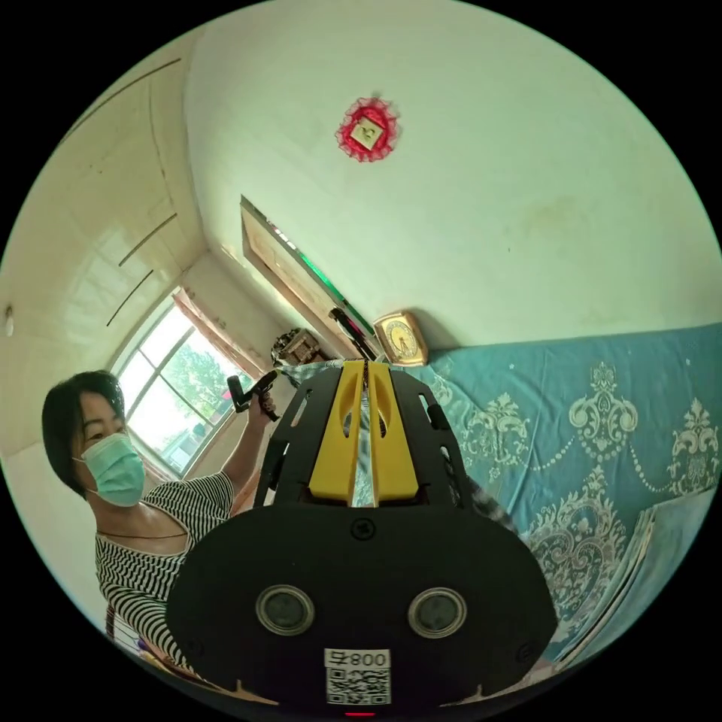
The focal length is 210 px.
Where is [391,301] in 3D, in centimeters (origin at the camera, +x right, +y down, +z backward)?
(14.8, -37.0, -110.3)

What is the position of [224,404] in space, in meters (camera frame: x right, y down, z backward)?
(-2.236, 0.548, -2.945)

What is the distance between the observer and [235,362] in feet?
9.285

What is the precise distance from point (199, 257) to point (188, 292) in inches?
26.26

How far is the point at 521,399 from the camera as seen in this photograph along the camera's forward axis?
0.569m

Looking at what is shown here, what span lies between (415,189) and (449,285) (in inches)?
15.21

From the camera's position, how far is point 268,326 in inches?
119.82

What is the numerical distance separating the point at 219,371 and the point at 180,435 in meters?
1.320

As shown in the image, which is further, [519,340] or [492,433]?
[519,340]

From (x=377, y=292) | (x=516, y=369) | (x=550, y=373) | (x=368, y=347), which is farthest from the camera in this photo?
(x=368, y=347)

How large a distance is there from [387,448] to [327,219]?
45.05 inches

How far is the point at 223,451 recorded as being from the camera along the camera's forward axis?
2.758 meters

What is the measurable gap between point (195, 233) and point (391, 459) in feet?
12.829

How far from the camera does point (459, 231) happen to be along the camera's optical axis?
567mm

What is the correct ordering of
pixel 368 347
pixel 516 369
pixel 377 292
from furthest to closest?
pixel 368 347, pixel 377 292, pixel 516 369

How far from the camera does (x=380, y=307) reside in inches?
47.30

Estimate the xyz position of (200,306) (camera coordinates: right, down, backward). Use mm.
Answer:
(-2541, -996, -2626)

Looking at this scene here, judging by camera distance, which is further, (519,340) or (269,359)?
(269,359)

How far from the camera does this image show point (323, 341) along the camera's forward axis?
237.8 centimetres

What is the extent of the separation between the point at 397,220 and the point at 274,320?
285.1 centimetres

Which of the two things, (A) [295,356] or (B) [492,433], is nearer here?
(B) [492,433]

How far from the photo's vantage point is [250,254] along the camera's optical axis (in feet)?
6.346

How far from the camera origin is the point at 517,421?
1.761 ft
